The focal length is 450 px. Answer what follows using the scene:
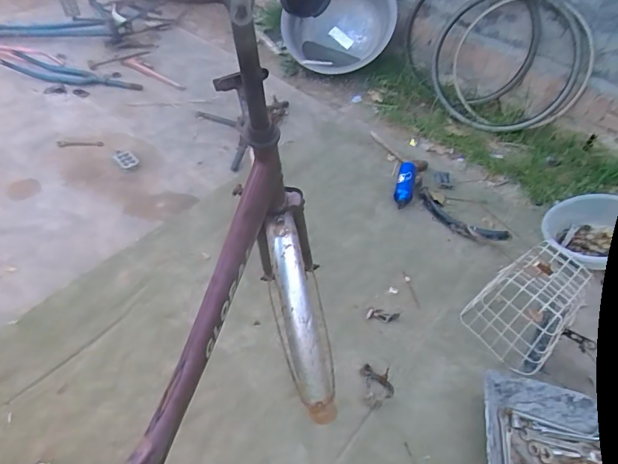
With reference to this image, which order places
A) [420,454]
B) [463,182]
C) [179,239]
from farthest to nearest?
[463,182] → [179,239] → [420,454]

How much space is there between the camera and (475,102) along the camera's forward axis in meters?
1.935

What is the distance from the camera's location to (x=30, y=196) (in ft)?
4.922

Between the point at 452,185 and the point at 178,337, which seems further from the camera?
the point at 452,185

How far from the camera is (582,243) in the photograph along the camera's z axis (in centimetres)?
150.5

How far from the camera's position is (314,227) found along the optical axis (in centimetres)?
157.2

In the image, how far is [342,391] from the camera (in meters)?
1.171

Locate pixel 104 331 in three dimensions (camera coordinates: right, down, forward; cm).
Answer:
(-55.5, 27.0, 122.8)

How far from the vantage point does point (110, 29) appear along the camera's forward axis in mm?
2216

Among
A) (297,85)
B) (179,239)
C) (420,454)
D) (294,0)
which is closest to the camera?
(294,0)

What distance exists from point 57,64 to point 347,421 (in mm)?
1965

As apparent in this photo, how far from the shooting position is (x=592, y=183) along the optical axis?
169.0cm

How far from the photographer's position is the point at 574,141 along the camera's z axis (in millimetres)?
1763

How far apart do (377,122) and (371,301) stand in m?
0.887

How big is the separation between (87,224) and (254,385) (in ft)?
2.464

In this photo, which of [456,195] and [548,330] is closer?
[548,330]

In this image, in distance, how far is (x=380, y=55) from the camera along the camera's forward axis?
2.021 m

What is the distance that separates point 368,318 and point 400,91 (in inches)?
44.20

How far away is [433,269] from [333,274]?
1.028ft

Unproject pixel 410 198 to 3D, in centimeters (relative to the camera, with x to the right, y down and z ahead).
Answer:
(36.0, -11.8, 160.4)

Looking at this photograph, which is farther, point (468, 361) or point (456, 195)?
point (456, 195)

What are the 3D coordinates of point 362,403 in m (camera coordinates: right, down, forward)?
(0.135, 0.434, 1.150)

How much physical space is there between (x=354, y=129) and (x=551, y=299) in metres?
1.027
